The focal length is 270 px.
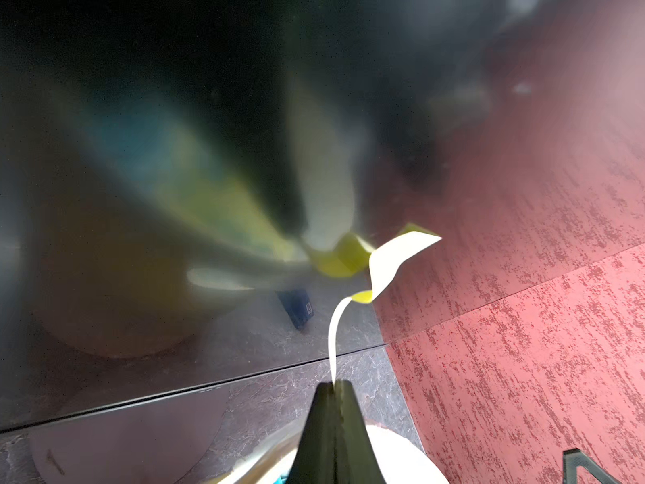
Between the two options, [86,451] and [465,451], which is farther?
[465,451]

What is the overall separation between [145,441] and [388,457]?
0.285 m

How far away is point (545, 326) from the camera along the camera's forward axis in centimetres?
54.8

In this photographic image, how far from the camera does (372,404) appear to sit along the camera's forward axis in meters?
0.597

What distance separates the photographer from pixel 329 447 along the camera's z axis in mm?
67

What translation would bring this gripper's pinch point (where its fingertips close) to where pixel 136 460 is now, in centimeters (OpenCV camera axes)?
(-20.6, 17.2, 21.0)

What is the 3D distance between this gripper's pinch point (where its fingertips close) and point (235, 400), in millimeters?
379

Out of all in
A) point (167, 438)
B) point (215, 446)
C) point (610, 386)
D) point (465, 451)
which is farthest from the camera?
point (465, 451)

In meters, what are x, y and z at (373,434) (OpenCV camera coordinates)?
(0.033, 0.114, 0.172)

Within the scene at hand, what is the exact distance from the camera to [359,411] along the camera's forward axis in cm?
7.8

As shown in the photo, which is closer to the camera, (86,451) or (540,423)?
(86,451)

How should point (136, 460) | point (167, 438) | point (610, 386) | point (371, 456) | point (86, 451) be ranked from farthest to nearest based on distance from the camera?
point (610, 386), point (167, 438), point (136, 460), point (86, 451), point (371, 456)

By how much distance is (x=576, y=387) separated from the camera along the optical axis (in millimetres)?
510

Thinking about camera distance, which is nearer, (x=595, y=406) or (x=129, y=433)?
(x=129, y=433)

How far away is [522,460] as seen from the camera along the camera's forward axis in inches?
21.95

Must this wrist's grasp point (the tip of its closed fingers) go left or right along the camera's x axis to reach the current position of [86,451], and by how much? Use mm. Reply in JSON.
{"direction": "left", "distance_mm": 241}

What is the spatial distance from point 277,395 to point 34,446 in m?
0.277

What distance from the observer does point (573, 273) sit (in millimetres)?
522

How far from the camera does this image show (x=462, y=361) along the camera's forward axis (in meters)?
0.650

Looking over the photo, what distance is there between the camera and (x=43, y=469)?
10.40 inches

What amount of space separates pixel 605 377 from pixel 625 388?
0.092ft

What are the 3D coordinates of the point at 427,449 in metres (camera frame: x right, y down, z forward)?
(0.273, 0.499, 0.688)

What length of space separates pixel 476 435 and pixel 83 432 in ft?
2.390

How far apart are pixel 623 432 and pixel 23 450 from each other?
0.855 meters

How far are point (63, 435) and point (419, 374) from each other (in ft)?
2.284

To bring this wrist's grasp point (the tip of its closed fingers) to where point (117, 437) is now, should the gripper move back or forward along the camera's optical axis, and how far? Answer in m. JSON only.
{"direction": "forward", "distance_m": 0.208}

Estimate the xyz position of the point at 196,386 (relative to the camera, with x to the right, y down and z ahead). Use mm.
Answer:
(-98, 106, 217)
